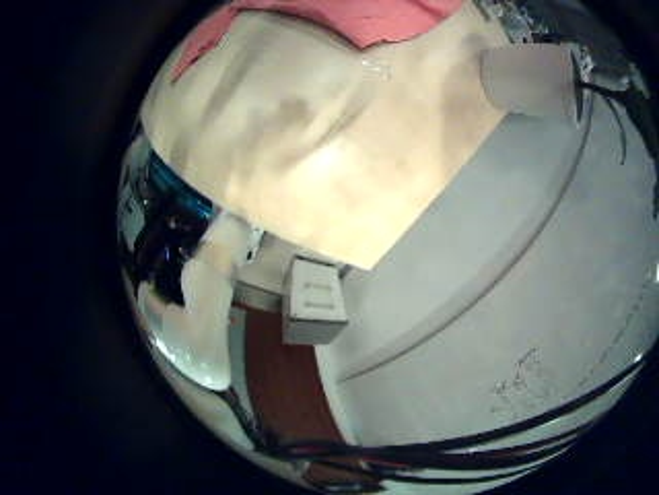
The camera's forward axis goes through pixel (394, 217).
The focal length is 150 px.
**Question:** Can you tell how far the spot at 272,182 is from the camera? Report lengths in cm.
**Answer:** 21.4 cm

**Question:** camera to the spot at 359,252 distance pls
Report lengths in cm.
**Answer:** 37.1 cm

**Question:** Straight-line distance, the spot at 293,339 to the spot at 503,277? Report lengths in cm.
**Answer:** 138.6 cm

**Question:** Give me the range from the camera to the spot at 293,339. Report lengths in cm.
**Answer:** 80.3 cm

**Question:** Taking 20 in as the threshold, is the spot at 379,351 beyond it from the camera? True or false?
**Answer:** true

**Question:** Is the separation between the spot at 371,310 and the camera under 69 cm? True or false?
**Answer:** false

